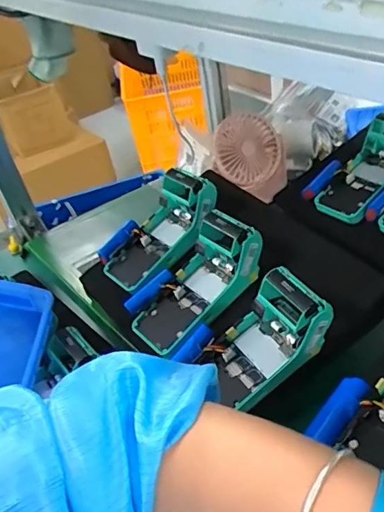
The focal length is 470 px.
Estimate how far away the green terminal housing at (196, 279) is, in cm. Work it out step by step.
Endpoints: (247, 225), (156, 354)
Physical size ≈ 18.1 cm
Apparent size = √((247 − 156)² + (354 − 225)²) = 158 px
Distance = focal length × physical size ÷ apparent size = 470 × 18.1 ÷ 158 = 53.8 cm
